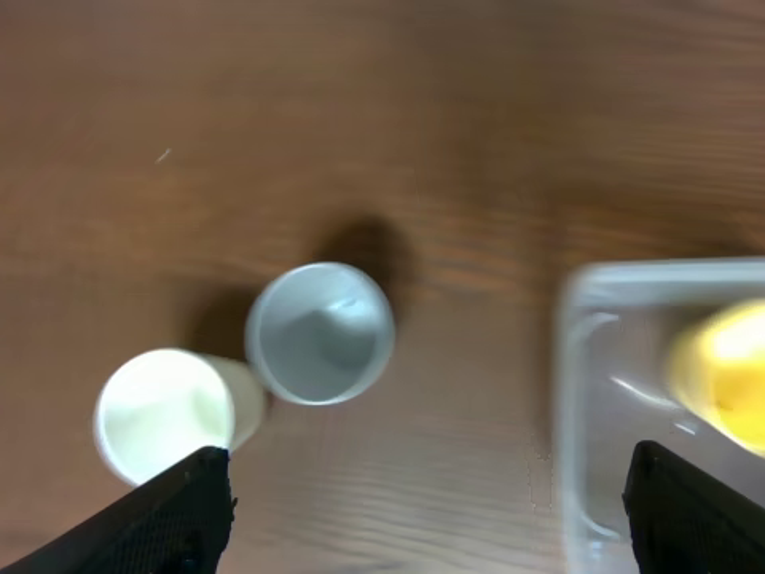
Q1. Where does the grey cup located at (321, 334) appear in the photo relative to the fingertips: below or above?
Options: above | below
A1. above

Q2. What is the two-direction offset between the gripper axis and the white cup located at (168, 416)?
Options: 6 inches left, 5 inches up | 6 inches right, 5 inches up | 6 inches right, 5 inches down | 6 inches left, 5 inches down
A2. 6 inches left, 5 inches down

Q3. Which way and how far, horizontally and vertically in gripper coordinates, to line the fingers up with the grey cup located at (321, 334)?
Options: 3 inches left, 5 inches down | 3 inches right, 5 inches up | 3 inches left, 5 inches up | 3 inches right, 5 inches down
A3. 3 inches left, 5 inches down

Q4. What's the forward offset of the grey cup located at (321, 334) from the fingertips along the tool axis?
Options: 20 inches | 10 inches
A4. 10 inches

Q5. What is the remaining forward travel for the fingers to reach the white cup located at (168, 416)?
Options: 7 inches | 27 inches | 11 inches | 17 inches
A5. 7 inches

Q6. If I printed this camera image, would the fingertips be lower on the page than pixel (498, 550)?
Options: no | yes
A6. no

